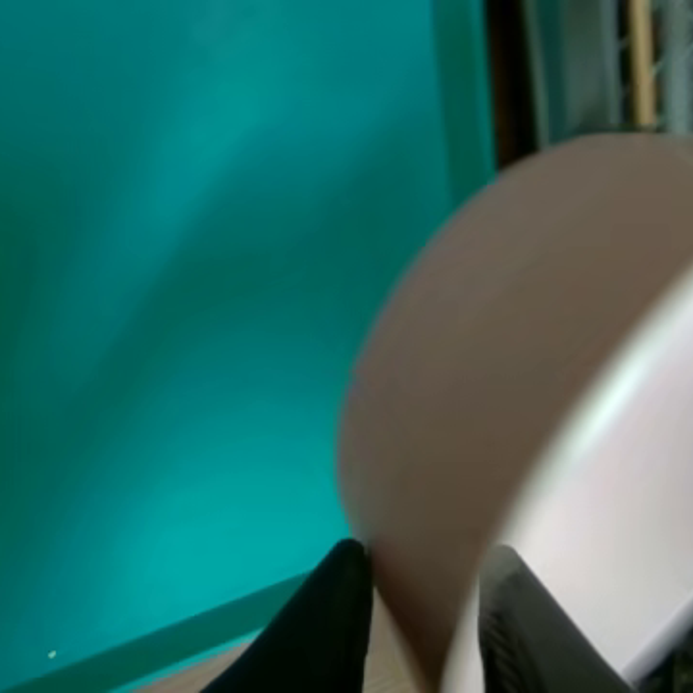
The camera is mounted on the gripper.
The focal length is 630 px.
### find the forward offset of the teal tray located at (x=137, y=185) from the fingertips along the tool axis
160mm

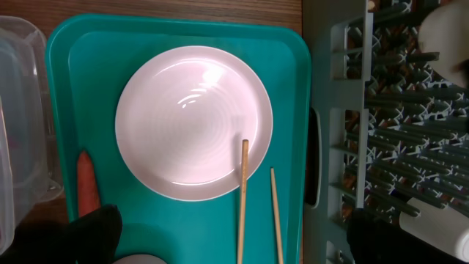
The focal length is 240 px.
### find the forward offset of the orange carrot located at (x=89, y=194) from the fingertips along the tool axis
136mm

